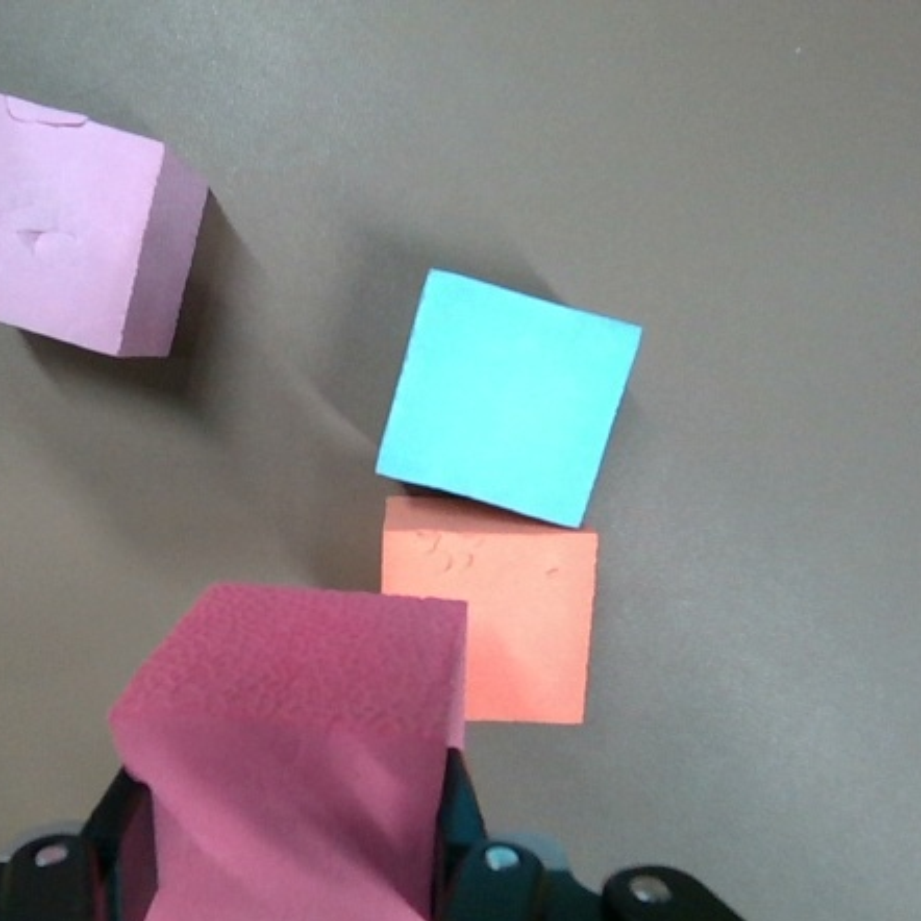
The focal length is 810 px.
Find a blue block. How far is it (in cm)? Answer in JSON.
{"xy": [509, 399], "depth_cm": 22.6}
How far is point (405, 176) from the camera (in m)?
0.272
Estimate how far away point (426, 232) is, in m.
0.275
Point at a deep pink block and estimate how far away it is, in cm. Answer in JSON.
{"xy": [296, 782], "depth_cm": 12.8}
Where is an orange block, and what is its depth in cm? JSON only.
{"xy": [488, 621], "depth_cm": 23.9}
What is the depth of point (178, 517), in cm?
29.9
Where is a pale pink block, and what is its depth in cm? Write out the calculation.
Position in the image: (55, 219)
Opposite edges: (28, 331), (87, 118)
Apparent size = √((87 - 28)² + (331 - 118)²) = 221 px
True size ≈ 6.0 cm
Depth = focal length × true size / apparent size = 810 × 6.0 / 221 = 22.0 cm
